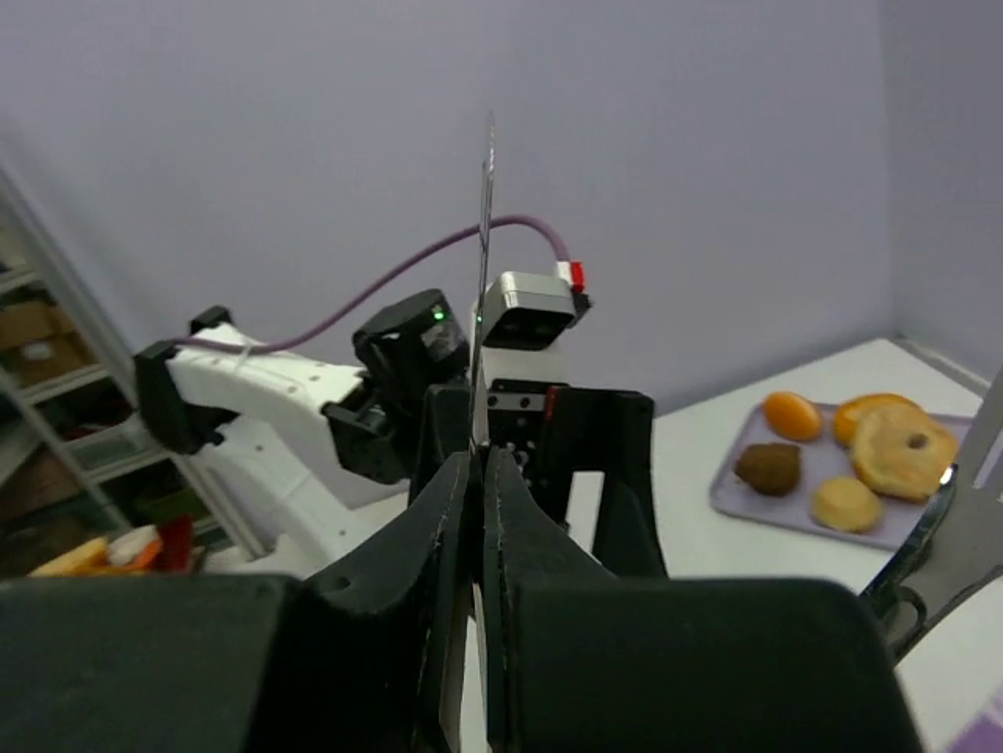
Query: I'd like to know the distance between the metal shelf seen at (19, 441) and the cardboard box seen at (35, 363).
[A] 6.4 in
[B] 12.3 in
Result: [B] 12.3 in
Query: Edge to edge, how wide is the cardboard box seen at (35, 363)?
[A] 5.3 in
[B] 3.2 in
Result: [A] 5.3 in
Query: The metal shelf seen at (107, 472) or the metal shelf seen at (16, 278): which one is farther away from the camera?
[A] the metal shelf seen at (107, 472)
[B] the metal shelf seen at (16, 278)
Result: [A] the metal shelf seen at (107, 472)
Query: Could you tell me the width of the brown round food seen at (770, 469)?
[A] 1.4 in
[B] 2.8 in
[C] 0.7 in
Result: [B] 2.8 in
